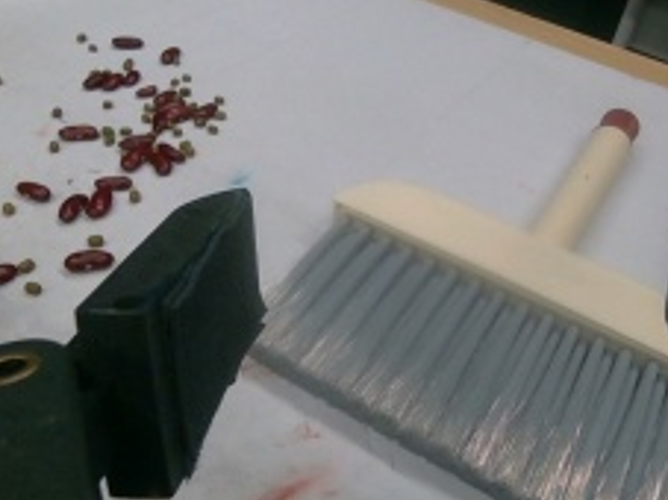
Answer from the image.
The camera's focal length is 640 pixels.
point x=601, y=433 vs point x=448, y=269 nearer camera ... point x=601, y=433
depth at point x=122, y=95 (cm) ... 33.9
more remote of point x=116, y=183 and point x=278, y=422 ... point x=116, y=183
closer to viewer point x=257, y=13 vs point x=384, y=427 ... point x=384, y=427
Euclidean point x=122, y=95–point x=384, y=427 (cm) ... 22.7
